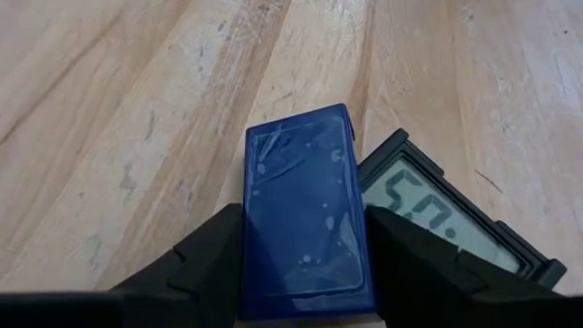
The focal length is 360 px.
Q1. Figure out whether the spot at pixel x=408, y=162 or the blue block at pixel x=307, y=216 is nearer the camera. Answer in a sentence.
A1. In this photo, of the blue block at pixel x=307, y=216 and the spot at pixel x=408, y=162, the one closer to the camera is the blue block at pixel x=307, y=216.

Q2. Which is nearer to us in this shot, the spot at pixel x=130, y=226 or the spot at pixel x=319, y=288? Answer in a sentence.
A2. Of the spot at pixel x=130, y=226 and the spot at pixel x=319, y=288, the shallower in depth is the spot at pixel x=319, y=288.

Q3. How much distance separates the camera from the small black display at pixel x=444, y=216 (cm)? Answer in a sentence.
A3. The depth of the small black display at pixel x=444, y=216 is 12.5 cm.

